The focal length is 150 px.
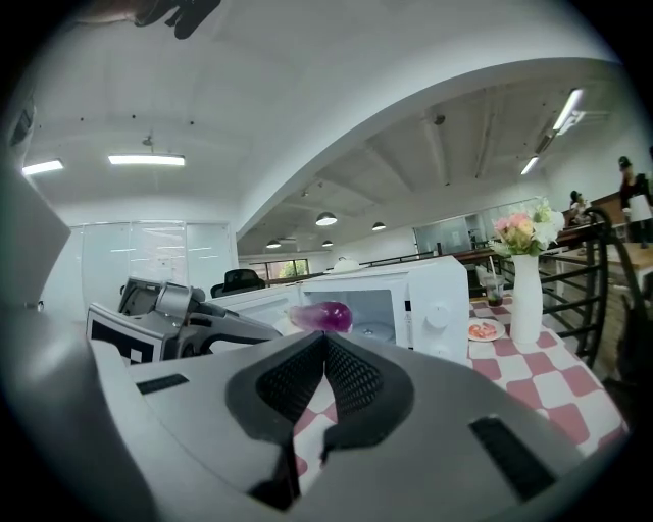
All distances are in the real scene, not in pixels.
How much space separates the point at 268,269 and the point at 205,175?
3.610m

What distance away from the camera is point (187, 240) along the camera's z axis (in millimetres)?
2469

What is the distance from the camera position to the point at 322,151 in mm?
1345

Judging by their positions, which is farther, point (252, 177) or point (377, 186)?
point (377, 186)

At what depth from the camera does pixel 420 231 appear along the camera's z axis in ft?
16.650

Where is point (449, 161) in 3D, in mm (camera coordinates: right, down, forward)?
(2992, -2437, 2900)

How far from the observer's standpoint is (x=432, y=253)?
16.056ft

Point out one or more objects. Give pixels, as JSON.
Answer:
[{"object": "eggplant", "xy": [323, 316]}]

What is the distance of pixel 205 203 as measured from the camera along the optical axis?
271.3 cm

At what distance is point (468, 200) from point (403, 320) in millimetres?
5664

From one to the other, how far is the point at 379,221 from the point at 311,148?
14.529 feet

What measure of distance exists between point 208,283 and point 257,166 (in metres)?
2.512

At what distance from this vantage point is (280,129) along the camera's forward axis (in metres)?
1.865

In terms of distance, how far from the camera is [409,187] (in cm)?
417.0

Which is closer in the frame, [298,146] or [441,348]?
[441,348]

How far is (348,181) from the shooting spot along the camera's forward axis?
389.2cm

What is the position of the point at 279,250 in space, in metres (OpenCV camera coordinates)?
(-1.907, -0.318, 5.624)

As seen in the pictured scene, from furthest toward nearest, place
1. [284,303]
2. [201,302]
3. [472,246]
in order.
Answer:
[472,246] > [284,303] > [201,302]
